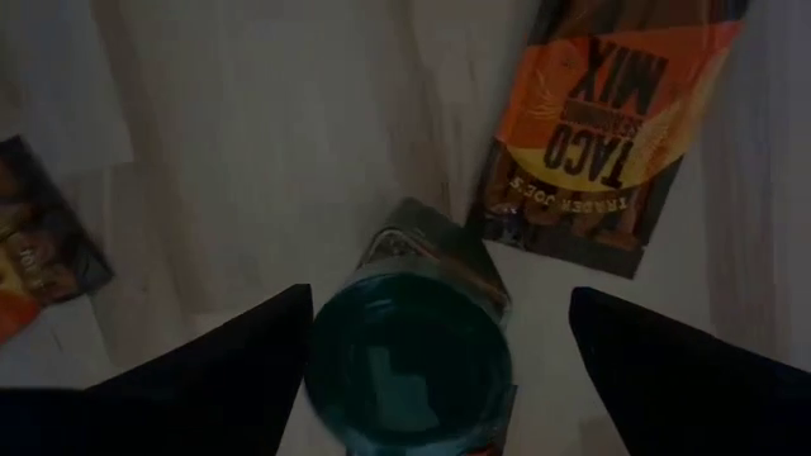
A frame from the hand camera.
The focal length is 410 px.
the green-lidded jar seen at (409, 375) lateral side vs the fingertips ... left
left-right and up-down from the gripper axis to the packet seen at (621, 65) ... right by 7.4 centimeters / up by 6.0 centimeters
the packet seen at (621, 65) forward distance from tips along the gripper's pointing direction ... 7.8 centimeters
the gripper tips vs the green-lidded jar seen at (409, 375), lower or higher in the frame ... higher
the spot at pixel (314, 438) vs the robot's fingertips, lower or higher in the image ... lower
